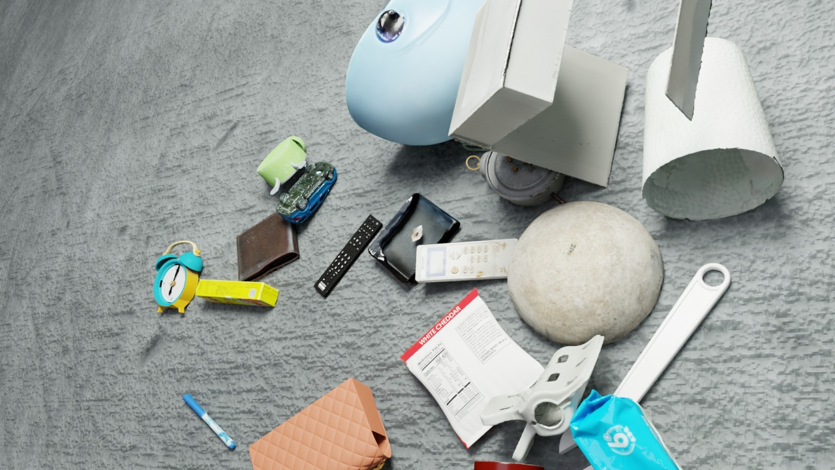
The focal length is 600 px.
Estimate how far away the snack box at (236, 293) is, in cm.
96.7
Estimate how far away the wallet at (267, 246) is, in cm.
98.7
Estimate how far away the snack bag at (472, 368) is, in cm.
72.0
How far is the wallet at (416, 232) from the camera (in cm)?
84.2
